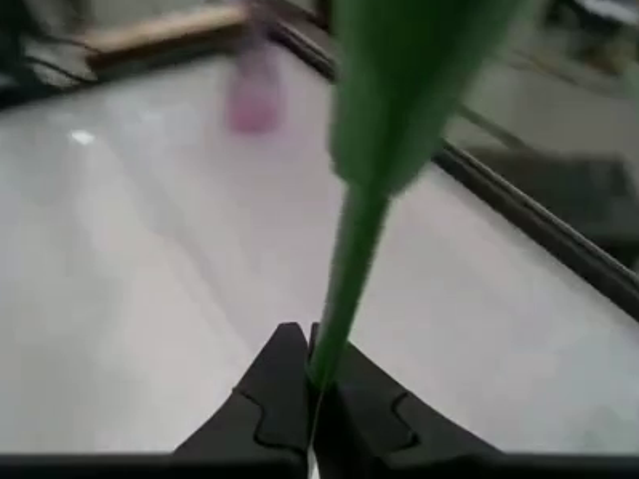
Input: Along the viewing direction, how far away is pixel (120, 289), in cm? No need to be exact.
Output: 43 cm
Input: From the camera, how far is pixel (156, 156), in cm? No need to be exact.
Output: 58 cm
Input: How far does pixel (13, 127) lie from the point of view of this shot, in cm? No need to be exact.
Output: 61 cm
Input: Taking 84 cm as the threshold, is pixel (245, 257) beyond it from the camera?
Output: no
